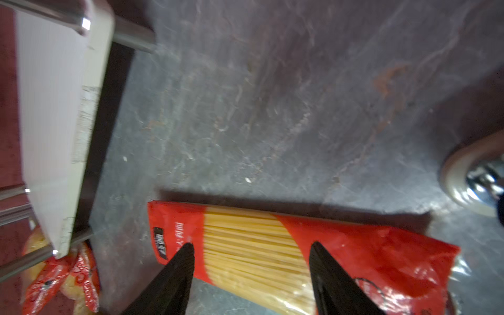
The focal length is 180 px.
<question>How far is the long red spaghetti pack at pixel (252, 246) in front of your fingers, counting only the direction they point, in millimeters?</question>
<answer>42</answer>
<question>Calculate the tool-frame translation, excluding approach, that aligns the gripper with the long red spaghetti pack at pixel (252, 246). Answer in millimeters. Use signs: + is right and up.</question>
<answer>[5, -50]</answer>
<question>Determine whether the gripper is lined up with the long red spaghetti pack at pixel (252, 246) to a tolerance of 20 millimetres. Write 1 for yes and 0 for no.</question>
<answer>0</answer>
